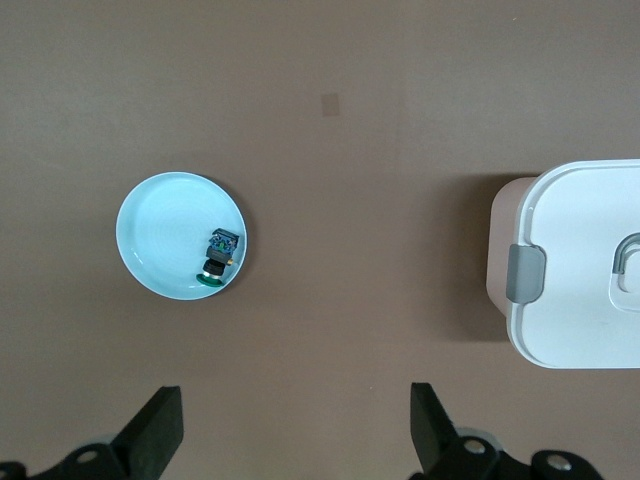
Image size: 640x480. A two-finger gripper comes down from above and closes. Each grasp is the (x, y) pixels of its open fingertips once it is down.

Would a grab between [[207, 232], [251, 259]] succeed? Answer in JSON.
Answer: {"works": true}

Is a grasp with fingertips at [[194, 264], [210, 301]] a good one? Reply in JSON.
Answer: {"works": true}

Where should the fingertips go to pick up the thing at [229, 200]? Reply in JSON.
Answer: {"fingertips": [[207, 233], [244, 274]]}

